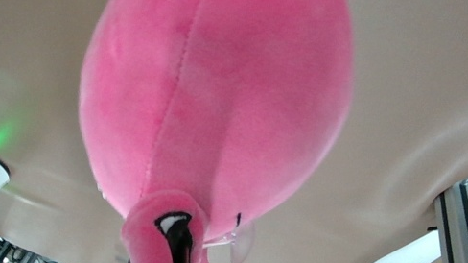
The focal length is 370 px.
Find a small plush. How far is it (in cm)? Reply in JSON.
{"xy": [217, 70], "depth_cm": 14.9}
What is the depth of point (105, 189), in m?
0.162
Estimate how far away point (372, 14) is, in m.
0.410
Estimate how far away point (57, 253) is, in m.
1.555
